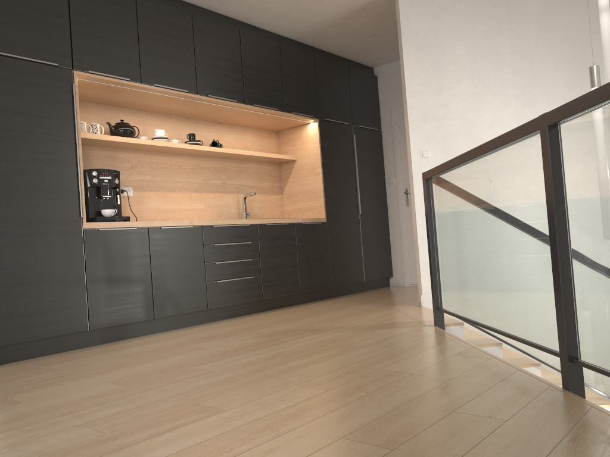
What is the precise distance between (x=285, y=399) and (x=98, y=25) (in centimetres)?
307

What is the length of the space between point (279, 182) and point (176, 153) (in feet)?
4.51

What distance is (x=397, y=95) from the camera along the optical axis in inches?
249

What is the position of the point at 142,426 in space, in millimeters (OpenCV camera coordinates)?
(-565, 691, 1838)

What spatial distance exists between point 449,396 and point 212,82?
3.46 m

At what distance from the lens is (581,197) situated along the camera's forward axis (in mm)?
1763

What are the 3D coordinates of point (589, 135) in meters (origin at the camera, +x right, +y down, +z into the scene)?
(0.91, -0.30, 1.69)

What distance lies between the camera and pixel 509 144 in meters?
2.25

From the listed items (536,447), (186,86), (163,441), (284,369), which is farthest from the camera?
(186,86)

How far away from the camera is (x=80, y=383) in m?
2.55

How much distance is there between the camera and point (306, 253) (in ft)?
17.3

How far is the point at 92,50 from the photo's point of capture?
12.2 ft

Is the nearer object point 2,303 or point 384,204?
point 2,303

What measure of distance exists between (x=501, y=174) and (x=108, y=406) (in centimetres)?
193

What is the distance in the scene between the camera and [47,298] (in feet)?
11.1

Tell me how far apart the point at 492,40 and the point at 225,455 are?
4.16 metres

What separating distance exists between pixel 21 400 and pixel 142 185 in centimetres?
256

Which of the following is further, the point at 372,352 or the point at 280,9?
the point at 280,9

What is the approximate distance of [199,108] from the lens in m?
4.74

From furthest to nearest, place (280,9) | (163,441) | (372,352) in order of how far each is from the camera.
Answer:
1. (280,9)
2. (372,352)
3. (163,441)

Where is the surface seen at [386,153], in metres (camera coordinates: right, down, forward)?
(0.99, -0.91, 6.45)

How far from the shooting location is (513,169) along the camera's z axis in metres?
2.23

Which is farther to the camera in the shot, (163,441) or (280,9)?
(280,9)
